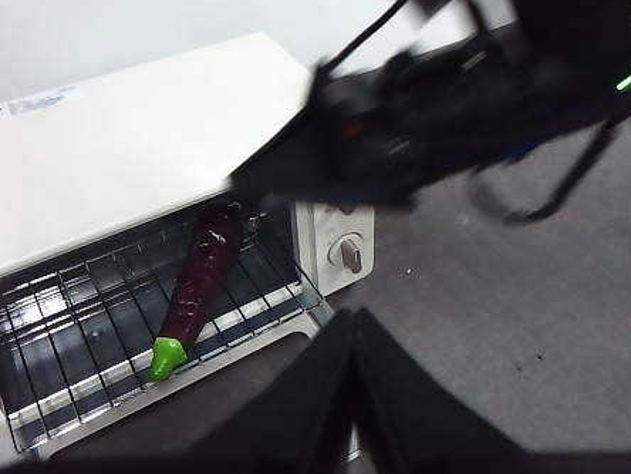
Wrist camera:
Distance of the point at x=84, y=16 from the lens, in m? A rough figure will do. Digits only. 0.73
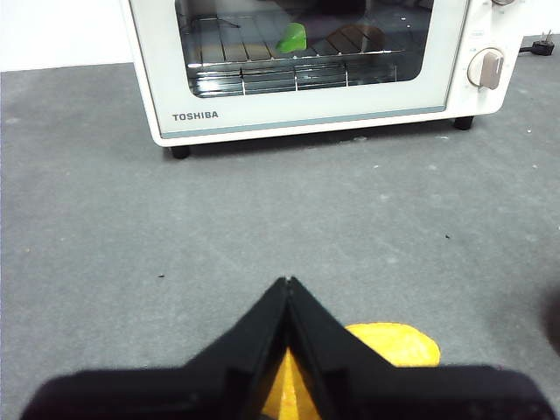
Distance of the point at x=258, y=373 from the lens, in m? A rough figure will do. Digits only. 0.08
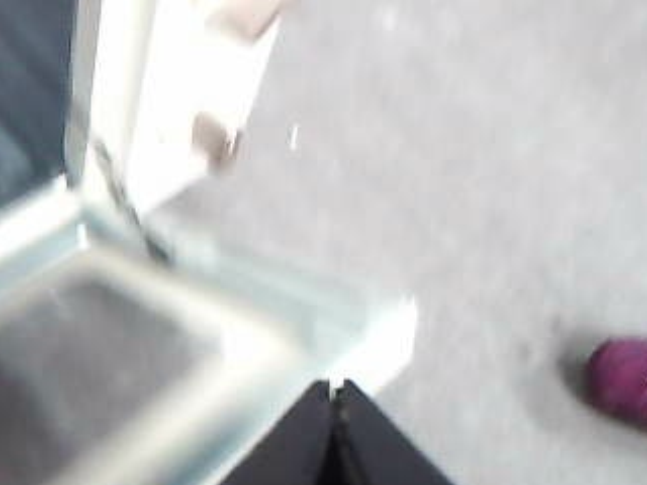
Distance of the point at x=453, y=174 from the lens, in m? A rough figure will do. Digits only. 0.47
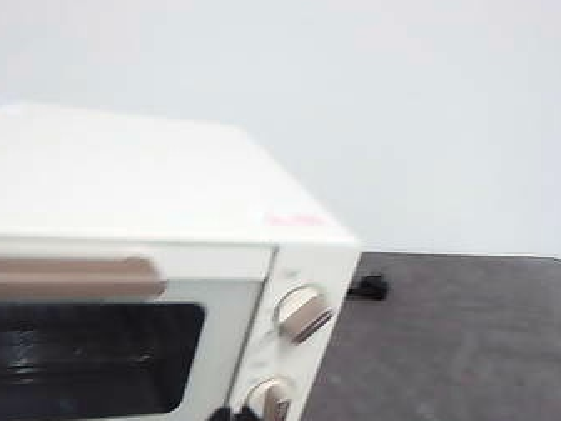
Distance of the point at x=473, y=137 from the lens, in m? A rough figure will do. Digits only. 1.01
